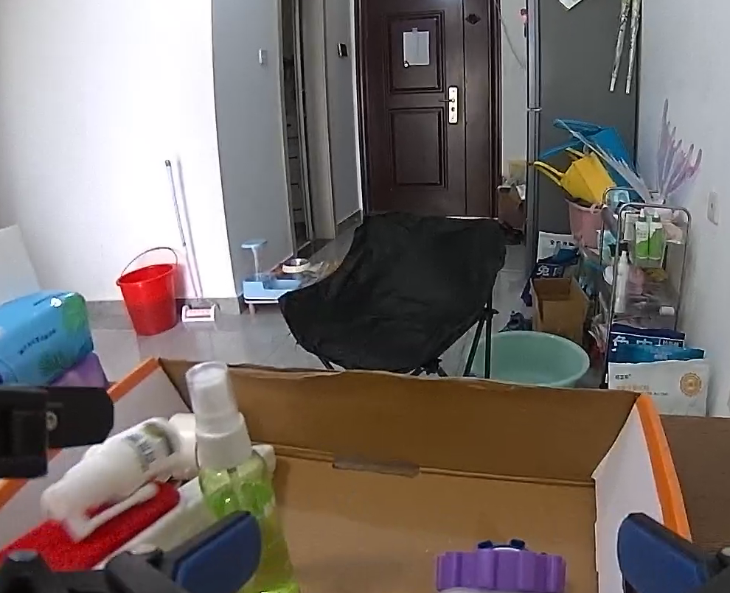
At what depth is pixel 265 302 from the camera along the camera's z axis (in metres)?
2.806

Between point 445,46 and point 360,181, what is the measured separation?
4.494 ft

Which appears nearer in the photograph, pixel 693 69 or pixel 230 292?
pixel 693 69

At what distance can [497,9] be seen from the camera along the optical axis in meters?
3.918

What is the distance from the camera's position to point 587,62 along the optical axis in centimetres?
241.0

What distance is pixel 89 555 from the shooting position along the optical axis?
173 mm

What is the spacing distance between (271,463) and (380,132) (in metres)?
4.442

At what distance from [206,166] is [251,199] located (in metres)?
0.424

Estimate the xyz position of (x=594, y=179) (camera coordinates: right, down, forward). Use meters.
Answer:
(0.972, -0.539, 2.206)

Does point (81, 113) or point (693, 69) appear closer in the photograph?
point (693, 69)

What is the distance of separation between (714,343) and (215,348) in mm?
2007

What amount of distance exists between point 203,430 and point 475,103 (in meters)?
4.450

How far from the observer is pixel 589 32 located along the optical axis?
2.346 metres

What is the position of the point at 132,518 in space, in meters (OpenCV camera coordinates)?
(-0.103, 0.090, 0.207)

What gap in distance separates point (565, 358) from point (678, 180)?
79.6 centimetres

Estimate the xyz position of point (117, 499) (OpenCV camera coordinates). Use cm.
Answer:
(-11.1, 8.3, 21.1)

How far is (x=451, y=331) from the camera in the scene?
1370 millimetres

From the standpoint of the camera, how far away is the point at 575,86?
97.49 inches

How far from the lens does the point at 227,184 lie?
2669mm

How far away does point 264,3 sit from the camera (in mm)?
2844

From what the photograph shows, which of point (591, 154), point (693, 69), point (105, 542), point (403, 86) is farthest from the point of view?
point (403, 86)

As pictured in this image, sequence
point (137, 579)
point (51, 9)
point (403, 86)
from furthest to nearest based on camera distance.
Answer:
point (403, 86) > point (51, 9) > point (137, 579)
